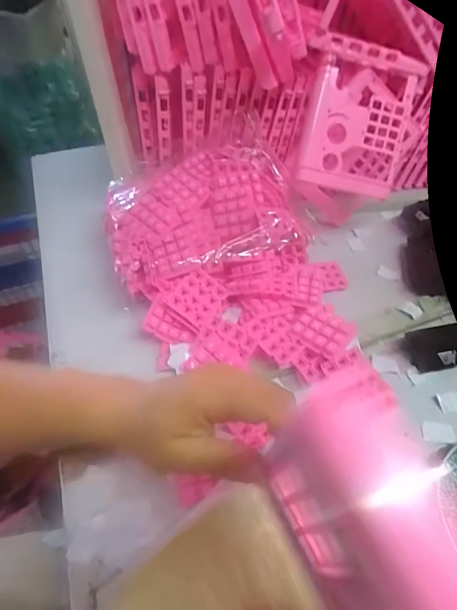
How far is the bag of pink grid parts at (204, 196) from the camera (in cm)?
45.4
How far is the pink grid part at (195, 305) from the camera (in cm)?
39.9
